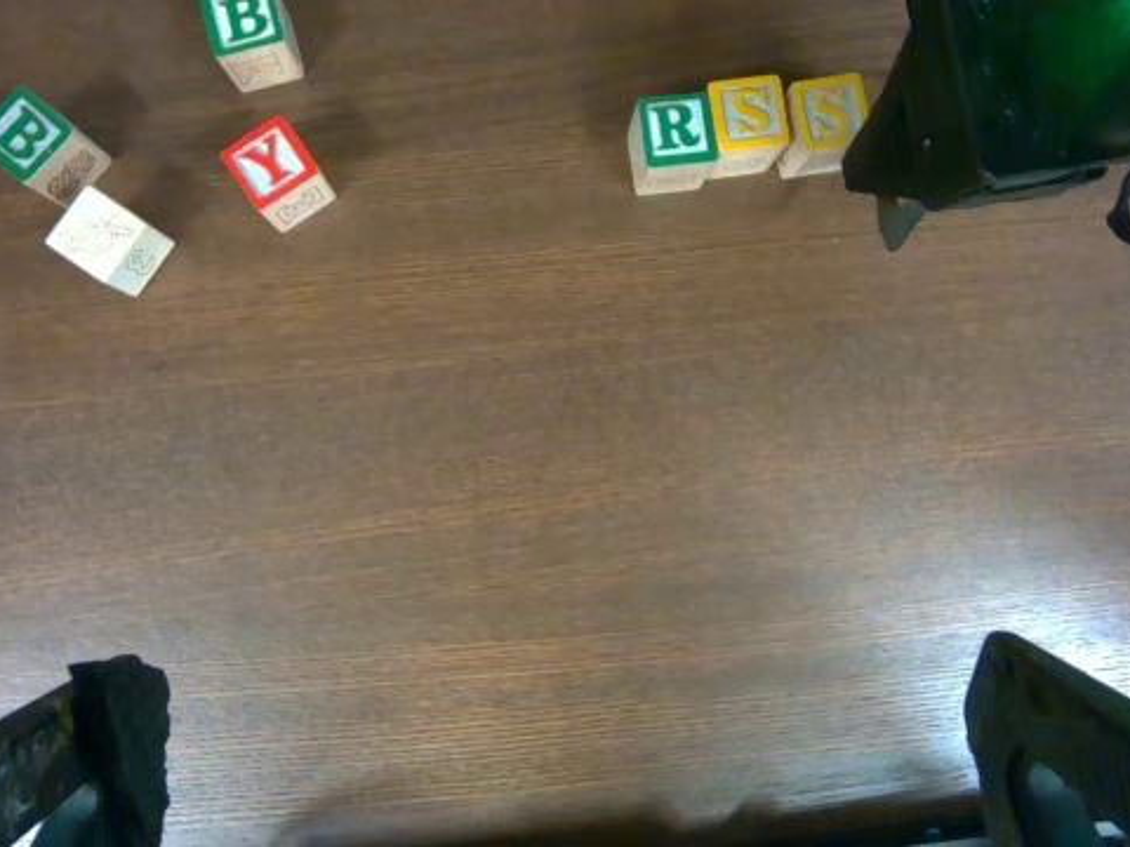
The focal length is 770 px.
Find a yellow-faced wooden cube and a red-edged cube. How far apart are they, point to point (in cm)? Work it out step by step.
Yellow-faced wooden cube: at (749, 118), depth ~ 31.3 cm
Red-edged cube: at (269, 161), depth ~ 30.8 cm
Gap in the image plane ~ 19.6 cm
Depth gap = 31.3 - 30.8 = 0.5 cm
Total distance = sqrt(gap in the image plane**2 + depth gap**2) = sqrt(19.6**2 + 0.5**2) = 19.6 cm
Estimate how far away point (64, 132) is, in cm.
30.7
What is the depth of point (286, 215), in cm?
32.4
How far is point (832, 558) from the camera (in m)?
0.334
